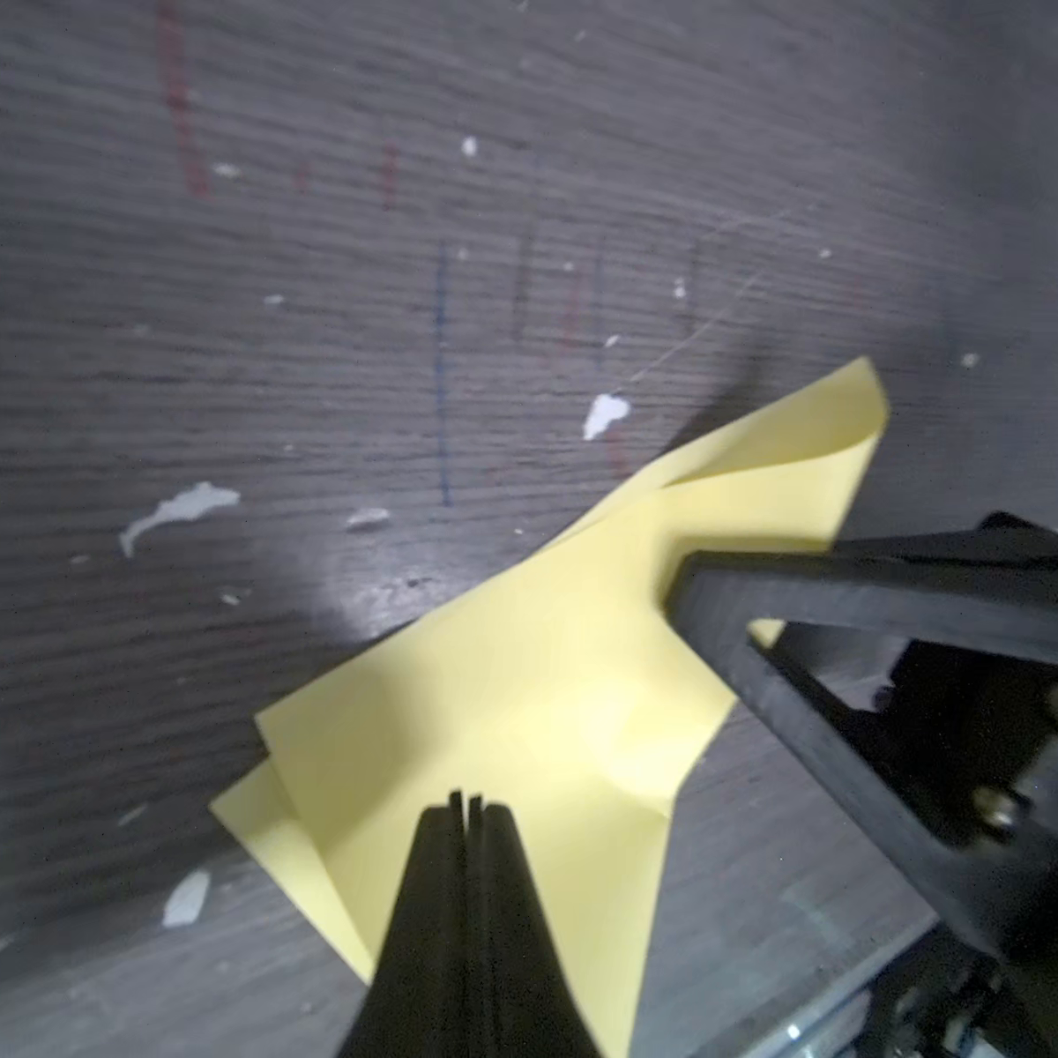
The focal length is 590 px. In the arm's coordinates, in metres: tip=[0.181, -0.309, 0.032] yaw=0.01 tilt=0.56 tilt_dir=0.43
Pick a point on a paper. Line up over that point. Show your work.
Paper: at (508, 695)
Going straight down, the gripper lands at: (410, 781)
Error right in the picture: about 0.021 m
Error up in the picture: about 0.011 m
Picture right, in the arm's axes = (cos(yaw), sin(yaw)) = (cos(0.01), sin(0.01)) = (1.000, 0.010)
Picture up, in the arm's axes = (-sin(yaw), cos(yaw)) = (-0.010, 1.000)
Move = error right * picture right + error up * picture up = 0.021 * (1.000, 0.010) + 0.011 * (-0.010, 1.000) = (0.021, 0.011) m
Goal = tip + move = (0.181, -0.309) + (0.021, 0.011) = (0.202, -0.298) m
Distance to move = sqrt(0.021^2 + 0.011^2) = 0.024 m
Lined up before moving (within 0.02 m)? 0.024 >= 0.02, so no
